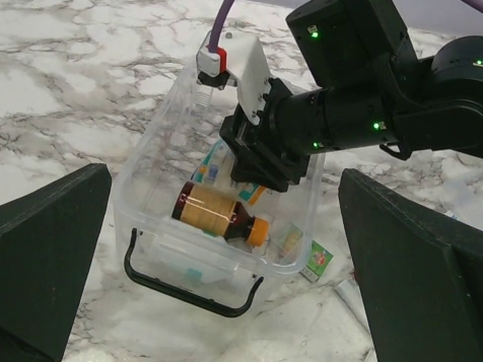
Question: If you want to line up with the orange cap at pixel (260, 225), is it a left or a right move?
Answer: Right.

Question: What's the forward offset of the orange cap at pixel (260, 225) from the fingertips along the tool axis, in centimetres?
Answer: ~10.7 centimetres.

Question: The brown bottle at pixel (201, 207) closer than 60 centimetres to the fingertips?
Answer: Yep.

